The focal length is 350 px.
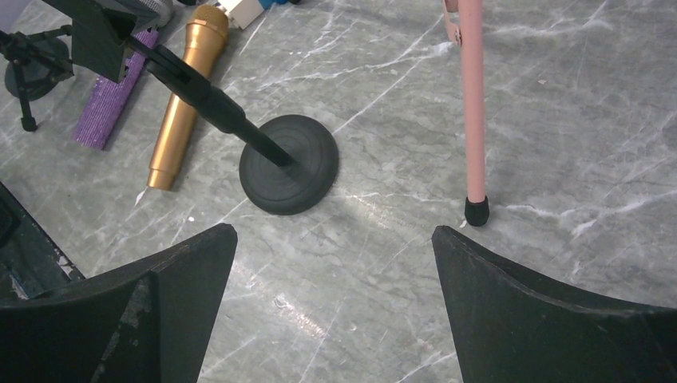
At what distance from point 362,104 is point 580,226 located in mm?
228

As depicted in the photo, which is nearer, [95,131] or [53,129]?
[95,131]

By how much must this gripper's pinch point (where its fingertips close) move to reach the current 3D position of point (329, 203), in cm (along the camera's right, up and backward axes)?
(-1.0, 0.6, -19.9)

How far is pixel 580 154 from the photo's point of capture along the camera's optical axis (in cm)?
29.3

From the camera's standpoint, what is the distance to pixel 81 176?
0.463 m

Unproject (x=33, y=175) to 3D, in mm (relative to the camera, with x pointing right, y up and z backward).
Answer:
(-449, 20, -493)

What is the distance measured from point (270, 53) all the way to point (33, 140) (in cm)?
39.8

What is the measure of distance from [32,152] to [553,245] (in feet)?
2.235

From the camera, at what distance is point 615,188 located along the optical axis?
0.916 ft

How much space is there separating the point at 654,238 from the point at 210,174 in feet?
1.379

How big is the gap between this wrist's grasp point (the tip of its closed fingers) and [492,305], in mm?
75

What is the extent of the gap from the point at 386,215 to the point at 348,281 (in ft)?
0.232

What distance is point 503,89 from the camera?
329 mm

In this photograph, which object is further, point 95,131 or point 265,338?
point 95,131

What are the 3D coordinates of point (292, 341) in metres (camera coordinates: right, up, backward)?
(-0.048, -0.140, -0.320)

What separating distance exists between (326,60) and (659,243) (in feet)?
1.152

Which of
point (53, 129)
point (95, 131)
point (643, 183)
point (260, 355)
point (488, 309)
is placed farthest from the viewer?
point (53, 129)

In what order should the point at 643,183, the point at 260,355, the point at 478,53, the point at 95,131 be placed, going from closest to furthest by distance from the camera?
1. the point at 478,53
2. the point at 643,183
3. the point at 260,355
4. the point at 95,131

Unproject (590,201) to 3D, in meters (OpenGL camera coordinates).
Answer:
(0.202, -0.009, -0.282)

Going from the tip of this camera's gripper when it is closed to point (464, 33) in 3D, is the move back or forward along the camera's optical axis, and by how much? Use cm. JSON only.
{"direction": "forward", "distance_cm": 5.9}

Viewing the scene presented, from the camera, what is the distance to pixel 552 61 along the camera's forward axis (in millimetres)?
323

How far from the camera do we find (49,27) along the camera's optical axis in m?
0.589

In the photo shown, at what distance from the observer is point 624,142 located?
0.286 m

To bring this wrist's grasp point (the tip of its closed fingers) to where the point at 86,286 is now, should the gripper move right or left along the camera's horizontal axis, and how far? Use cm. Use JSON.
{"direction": "left", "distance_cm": 5.6}

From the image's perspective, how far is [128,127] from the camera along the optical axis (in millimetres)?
462

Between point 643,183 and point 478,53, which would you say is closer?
point 478,53

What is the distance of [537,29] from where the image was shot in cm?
33.6
